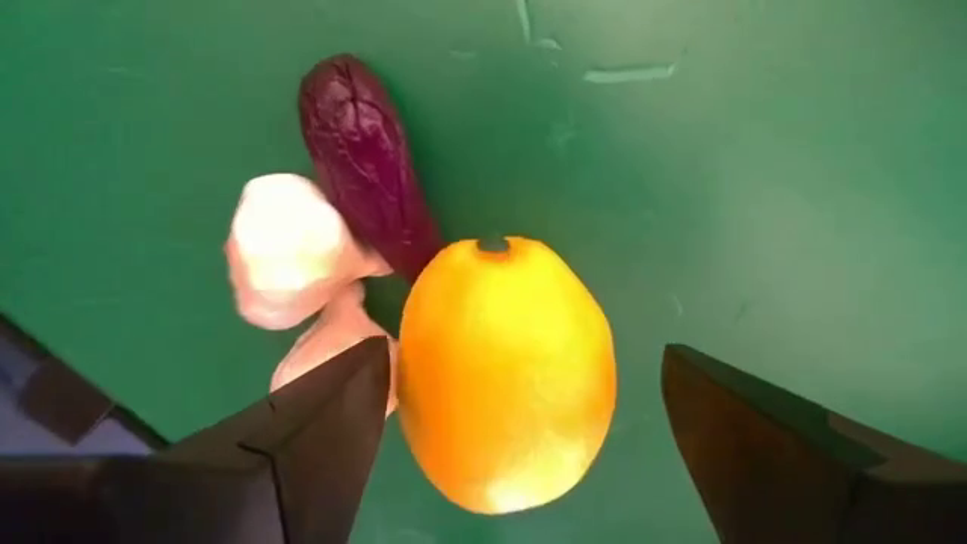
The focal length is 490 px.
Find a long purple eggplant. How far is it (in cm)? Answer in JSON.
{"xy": [354, 135], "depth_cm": 9.6}
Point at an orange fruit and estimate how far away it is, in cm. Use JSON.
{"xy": [508, 375], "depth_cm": 8.0}
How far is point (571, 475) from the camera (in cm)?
8.8
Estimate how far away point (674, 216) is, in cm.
11.6
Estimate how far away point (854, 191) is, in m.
0.111
